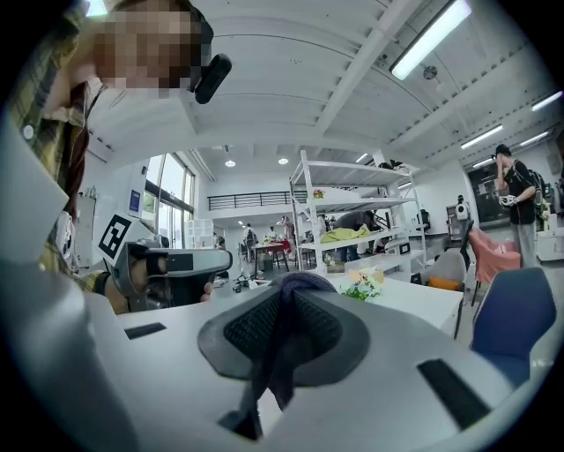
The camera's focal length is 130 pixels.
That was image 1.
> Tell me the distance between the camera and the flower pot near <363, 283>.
47cm.
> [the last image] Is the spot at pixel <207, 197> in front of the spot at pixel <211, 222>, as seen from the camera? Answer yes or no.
No
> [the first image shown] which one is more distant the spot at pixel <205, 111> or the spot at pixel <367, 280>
I'd go with the spot at pixel <205, 111>.
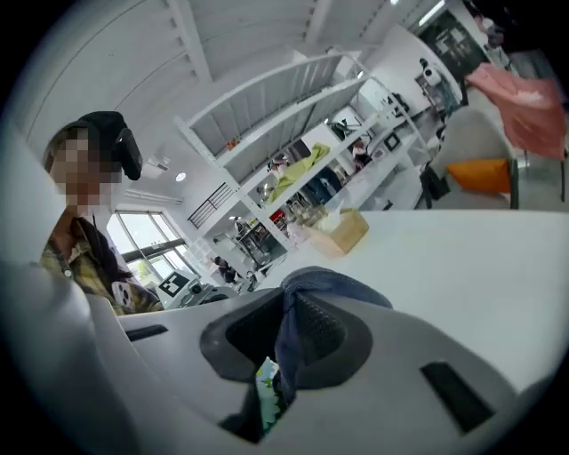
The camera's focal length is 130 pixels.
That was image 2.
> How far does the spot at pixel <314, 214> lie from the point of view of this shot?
Around 105cm.
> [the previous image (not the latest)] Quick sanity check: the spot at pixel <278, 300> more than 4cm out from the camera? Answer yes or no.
Yes
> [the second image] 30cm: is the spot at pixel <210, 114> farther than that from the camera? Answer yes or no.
Yes
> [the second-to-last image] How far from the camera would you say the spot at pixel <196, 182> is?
579cm or so.
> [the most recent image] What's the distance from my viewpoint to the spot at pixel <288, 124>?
It's 96cm away.
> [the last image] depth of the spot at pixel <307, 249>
62cm or so.
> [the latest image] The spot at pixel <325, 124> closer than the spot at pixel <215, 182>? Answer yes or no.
Yes
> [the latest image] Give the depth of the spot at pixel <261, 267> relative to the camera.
It's roughly 223cm from the lens.
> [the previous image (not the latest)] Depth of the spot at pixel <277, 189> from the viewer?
Roughly 747cm.
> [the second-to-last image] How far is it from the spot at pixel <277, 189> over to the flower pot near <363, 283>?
My estimate is 738cm.
